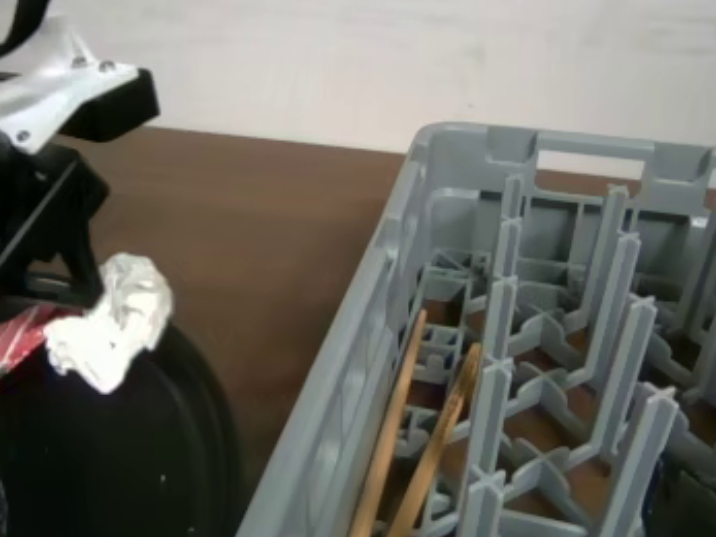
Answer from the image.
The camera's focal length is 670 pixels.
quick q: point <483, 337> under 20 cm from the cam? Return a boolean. false
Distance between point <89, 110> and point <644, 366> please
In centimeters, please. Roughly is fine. about 31 cm
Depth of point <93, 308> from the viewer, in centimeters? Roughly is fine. about 35 cm
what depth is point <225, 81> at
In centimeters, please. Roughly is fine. about 64 cm
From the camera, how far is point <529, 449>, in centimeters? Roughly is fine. about 30 cm
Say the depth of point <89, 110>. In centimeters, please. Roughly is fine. about 30 cm
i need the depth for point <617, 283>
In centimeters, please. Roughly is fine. about 33 cm
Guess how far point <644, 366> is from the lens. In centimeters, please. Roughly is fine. about 36 cm
